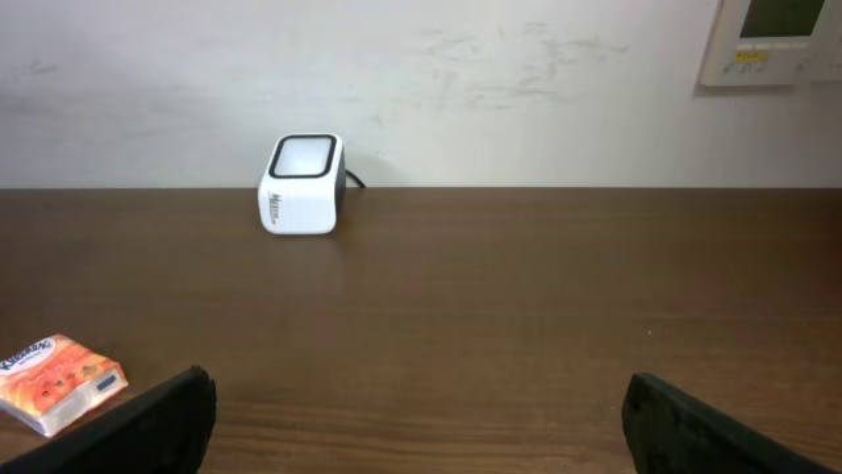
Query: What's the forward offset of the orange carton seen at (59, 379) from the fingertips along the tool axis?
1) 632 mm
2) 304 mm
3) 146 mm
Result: 3
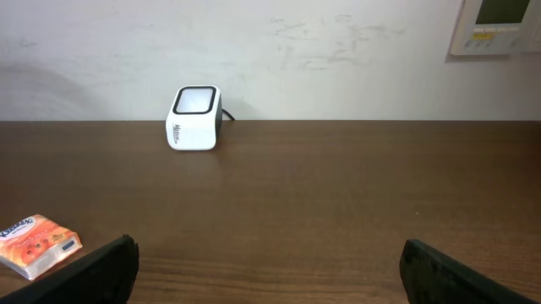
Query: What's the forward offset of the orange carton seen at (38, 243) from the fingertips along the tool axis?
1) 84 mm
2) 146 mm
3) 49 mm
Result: 2
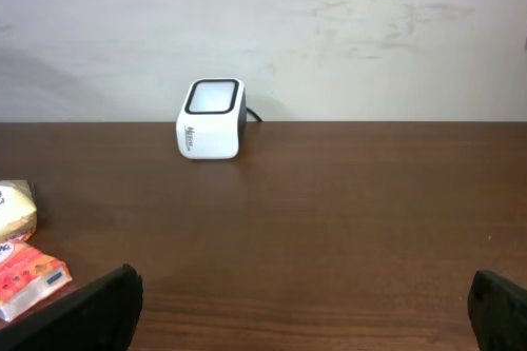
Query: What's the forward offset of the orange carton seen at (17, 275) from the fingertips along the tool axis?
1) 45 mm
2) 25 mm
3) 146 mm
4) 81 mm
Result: 3
